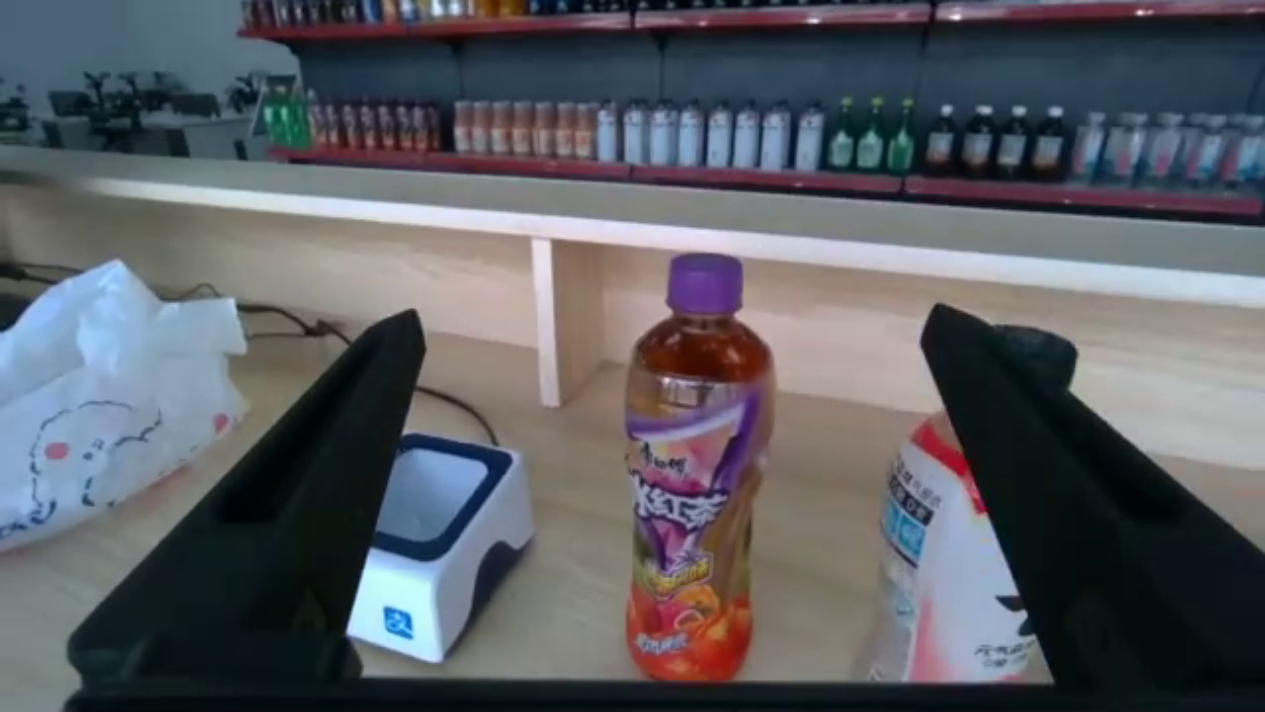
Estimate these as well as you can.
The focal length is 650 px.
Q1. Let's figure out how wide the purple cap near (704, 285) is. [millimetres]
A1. 27 mm

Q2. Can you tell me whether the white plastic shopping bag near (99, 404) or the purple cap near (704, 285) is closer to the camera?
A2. the purple cap

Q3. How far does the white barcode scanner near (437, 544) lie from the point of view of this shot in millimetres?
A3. 342 mm

